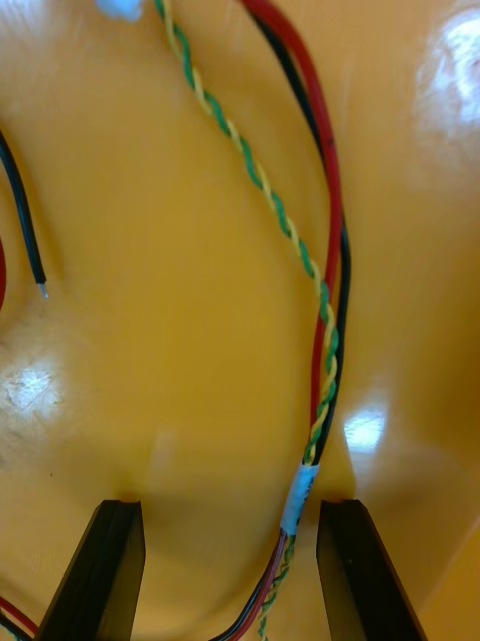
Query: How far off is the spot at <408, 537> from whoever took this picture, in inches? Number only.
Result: 4.2
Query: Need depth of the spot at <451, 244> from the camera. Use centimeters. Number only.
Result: 7.3
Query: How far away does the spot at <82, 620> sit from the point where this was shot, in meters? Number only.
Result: 0.071
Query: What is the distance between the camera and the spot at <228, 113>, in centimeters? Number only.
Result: 6.4
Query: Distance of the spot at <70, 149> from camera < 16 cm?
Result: Yes.
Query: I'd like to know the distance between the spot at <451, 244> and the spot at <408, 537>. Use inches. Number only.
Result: 3.2
